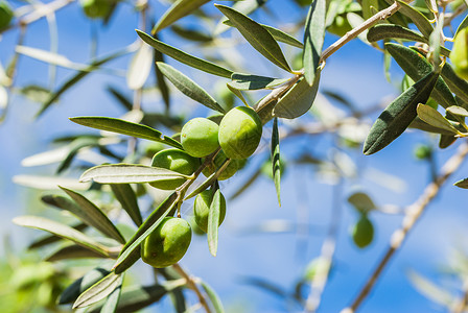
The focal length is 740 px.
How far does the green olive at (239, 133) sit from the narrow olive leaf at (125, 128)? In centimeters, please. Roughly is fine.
The 3D distance between the narrow olive leaf at (125, 128) and the green olive at (239, 133) comes to 5 cm.
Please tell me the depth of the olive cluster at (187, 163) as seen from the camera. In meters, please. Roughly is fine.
The olive cluster at (187, 163) is at a depth of 0.32 m.
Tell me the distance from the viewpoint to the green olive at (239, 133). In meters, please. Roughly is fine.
The camera sees the green olive at (239, 133) at a depth of 0.29 m.
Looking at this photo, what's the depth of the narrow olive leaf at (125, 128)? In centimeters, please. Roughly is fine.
The camera is separated from the narrow olive leaf at (125, 128) by 32 cm.
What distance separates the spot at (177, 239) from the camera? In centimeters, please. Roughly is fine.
The camera sees the spot at (177, 239) at a depth of 30 cm.
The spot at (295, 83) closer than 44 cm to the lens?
Yes.
